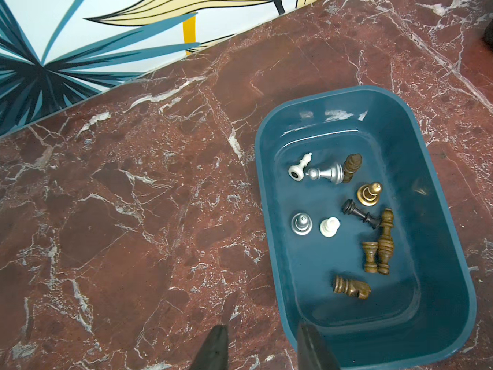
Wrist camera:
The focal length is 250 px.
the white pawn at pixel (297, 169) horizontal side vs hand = right
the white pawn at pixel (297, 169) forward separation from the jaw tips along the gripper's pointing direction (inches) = 8.4
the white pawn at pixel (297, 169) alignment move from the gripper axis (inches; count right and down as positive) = (1.7, 0.8)
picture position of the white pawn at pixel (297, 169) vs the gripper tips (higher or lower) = higher
